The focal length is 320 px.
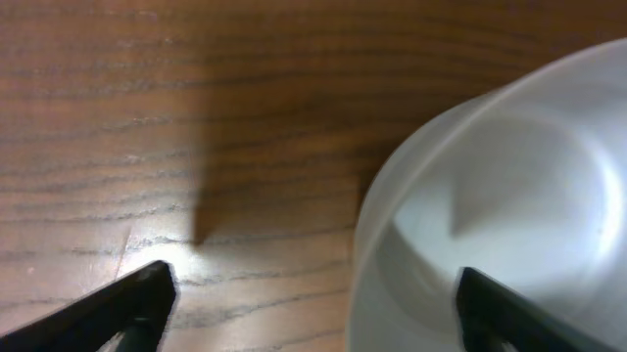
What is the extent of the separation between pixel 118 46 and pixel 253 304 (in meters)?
0.096

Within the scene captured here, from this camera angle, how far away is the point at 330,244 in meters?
0.114

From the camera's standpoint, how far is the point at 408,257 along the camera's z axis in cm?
11.1

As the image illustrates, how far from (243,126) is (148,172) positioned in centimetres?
3.4

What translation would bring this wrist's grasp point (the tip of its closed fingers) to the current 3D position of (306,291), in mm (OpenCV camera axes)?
(-1, 9, 23)

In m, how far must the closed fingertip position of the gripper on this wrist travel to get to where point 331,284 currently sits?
0.025

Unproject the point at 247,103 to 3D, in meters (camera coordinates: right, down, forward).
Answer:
(-0.020, -0.022, 0.099)

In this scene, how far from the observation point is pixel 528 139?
0.336ft

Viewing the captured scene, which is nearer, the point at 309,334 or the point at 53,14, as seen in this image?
the point at 53,14

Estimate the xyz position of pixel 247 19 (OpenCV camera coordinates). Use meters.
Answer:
(-0.019, -0.046, 0.094)

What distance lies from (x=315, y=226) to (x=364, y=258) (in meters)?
0.020

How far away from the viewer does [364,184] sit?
0.358ft

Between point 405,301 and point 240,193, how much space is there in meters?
0.070

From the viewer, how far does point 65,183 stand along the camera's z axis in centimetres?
10.1

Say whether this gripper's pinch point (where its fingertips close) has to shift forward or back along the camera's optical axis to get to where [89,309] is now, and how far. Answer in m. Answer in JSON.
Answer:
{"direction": "back", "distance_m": 0.032}

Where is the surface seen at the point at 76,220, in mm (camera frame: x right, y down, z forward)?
(-77, 15, 104)

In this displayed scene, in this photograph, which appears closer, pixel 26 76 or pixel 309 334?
pixel 26 76

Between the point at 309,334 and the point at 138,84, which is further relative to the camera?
the point at 309,334

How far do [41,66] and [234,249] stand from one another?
0.080 metres

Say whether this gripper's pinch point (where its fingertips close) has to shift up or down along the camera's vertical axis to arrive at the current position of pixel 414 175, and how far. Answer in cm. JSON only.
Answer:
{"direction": "up", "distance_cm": 3.5}

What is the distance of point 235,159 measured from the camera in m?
0.103

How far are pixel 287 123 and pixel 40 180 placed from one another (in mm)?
81

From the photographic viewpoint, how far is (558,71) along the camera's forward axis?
100 mm

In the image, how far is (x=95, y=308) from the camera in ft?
0.208

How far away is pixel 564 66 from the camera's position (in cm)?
10.1
